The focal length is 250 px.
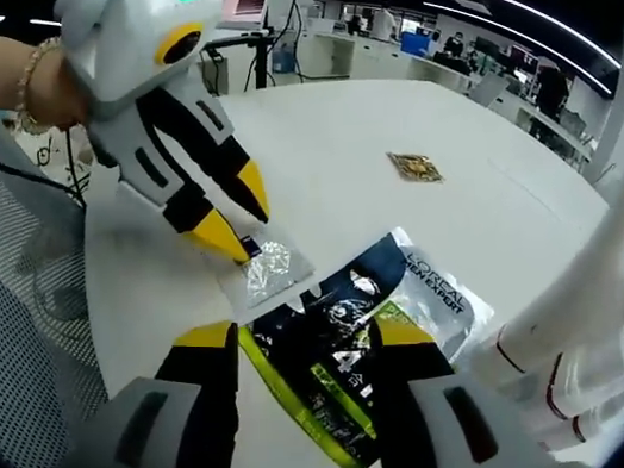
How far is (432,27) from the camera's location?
3.423m

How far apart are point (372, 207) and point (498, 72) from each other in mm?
5188

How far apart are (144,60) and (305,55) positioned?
12.242 feet

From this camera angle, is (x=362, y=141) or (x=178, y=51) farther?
(x=362, y=141)

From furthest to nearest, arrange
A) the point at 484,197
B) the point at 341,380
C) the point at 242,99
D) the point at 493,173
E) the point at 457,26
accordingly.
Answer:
the point at 457,26 → the point at 242,99 → the point at 493,173 → the point at 484,197 → the point at 341,380

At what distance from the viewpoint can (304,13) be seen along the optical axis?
8.443 ft

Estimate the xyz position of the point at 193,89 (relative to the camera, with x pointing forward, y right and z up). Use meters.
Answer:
(0.131, -0.077, 0.093)

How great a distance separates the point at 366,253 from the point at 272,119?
27.8 cm

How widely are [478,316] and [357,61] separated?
3000 mm

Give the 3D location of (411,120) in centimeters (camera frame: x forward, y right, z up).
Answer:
(43.1, 19.8, 21.8)

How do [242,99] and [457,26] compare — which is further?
[457,26]

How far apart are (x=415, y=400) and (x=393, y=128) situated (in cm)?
42.3

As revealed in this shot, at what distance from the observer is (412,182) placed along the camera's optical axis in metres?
0.279

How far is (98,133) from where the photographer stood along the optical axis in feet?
0.285

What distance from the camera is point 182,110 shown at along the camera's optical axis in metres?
0.129

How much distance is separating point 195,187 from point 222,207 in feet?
0.287

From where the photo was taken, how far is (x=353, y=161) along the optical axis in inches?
11.68

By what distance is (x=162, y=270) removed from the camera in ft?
0.553

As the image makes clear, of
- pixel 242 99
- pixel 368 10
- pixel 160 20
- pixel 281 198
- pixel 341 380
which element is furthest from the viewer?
pixel 368 10

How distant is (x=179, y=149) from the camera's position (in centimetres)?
28.9

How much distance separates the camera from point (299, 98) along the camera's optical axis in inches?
17.82

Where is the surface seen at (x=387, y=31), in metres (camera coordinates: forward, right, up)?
(3.073, 1.319, 3.358)

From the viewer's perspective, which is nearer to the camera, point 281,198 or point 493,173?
point 281,198
